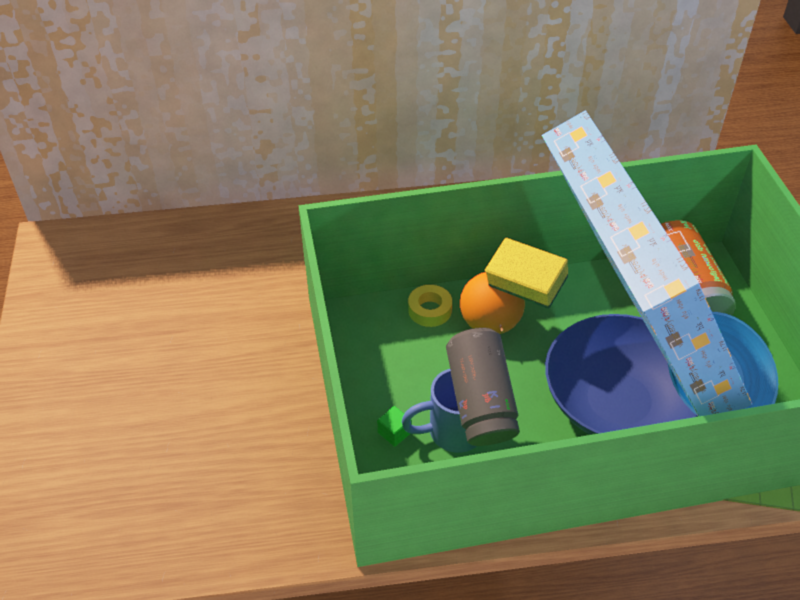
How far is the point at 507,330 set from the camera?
1.24 meters

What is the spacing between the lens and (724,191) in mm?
1299

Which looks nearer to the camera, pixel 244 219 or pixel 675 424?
pixel 675 424

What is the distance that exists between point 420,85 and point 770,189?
507 mm

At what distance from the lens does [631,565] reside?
196.5cm

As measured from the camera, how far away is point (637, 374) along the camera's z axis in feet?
3.97

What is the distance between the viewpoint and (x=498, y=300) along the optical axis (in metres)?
1.20

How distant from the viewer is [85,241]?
1.38 m

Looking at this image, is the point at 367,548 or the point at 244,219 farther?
the point at 244,219

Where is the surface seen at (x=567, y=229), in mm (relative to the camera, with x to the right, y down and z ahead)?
(225, -95, 1294)

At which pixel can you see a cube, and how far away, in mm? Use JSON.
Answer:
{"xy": [392, 426], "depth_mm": 1128}

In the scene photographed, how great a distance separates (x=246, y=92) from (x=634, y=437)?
753 mm

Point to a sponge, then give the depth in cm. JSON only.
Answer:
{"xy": [527, 273], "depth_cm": 116.5}

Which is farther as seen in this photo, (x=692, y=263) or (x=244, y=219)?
(x=244, y=219)

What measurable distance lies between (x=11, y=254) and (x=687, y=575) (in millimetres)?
1861

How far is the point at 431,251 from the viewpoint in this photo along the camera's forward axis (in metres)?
1.27

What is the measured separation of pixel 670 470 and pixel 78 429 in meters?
0.69

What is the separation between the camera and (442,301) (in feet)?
4.18

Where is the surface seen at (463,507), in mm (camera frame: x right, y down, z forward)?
(65, 214, 993)
